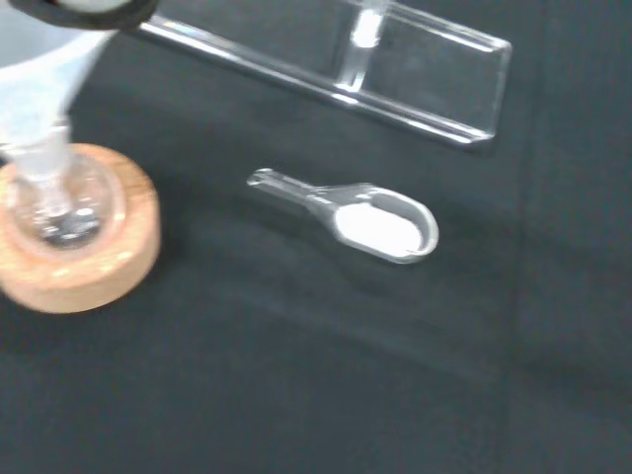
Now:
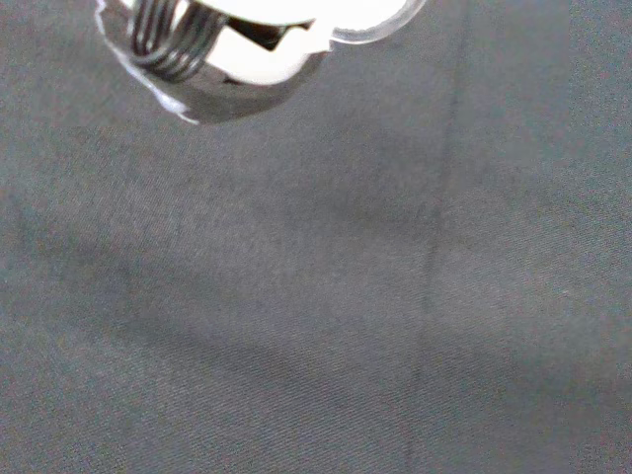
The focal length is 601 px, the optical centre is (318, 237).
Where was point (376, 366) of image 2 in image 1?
[480, 364]
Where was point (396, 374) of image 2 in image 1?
[492, 369]
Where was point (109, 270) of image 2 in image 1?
[333, 306]
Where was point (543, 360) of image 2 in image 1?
[576, 363]
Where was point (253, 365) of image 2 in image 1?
[414, 362]
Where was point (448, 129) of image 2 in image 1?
[518, 213]
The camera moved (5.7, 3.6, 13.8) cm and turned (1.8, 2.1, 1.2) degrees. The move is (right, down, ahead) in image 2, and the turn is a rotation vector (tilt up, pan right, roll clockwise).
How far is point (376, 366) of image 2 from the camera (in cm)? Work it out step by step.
Same point in image 1: (480, 364)
Lens distortion: small
Without the rotation = (480, 364) rotated by (-1.8, -2.1, -1.2) degrees = (460, 379)
Disparity in x = 460 - 376 = 84 px
Pixels from centre = 460 - 318 = 142 px
Depth = (focal length * move right - pixels from centre * move ahead) / disparity = (601 * 5.7 - 142 * 13.8) / 84 = (3425.7 - 1959.6) / 84 = 1466.1 / 84 = 17.5 cm
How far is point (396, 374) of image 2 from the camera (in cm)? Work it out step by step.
Same point in image 1: (492, 369)
Lens distortion: small
Without the rotation = (492, 369) rotated by (-1.8, -2.1, -1.2) degrees = (472, 384)
Disparity in x = 472 - 396 = 76 px
Pixels from centre = 472 - 318 = 154 px
Depth = (focal length * move right - pixels from centre * move ahead) / disparity = (601 * 5.7 - 154 * 13.8) / 76 = (3425.7 - 2125.2) / 76 = 1300.5 / 76 = 17.1 cm
